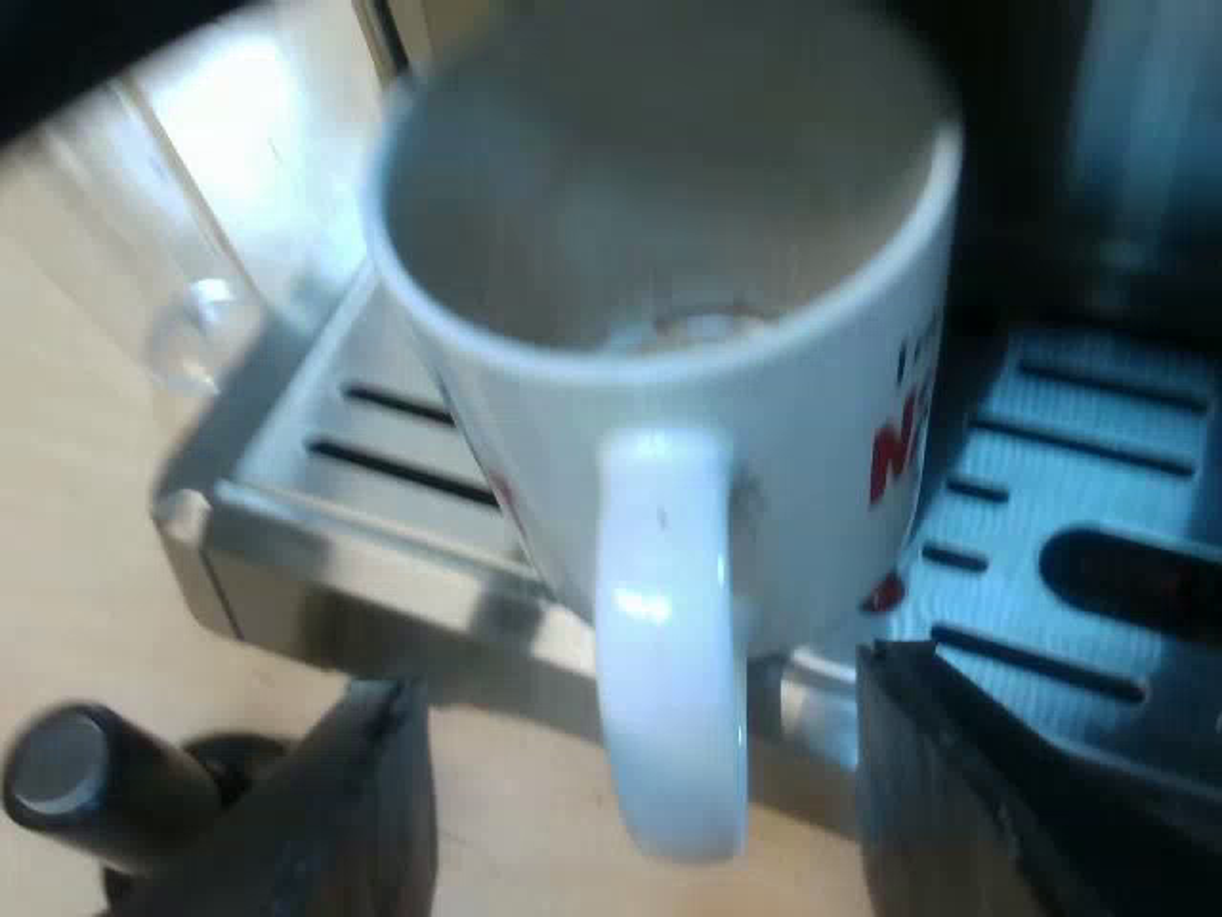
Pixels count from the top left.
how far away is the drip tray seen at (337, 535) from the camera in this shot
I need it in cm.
24.9 centimeters
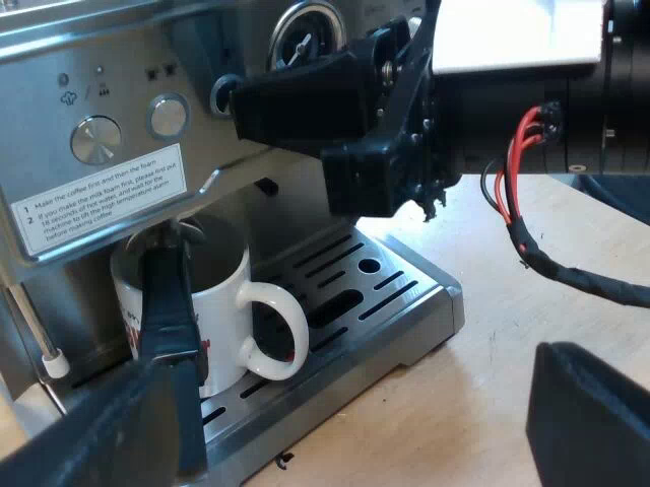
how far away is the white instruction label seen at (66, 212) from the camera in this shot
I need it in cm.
23.5 centimeters
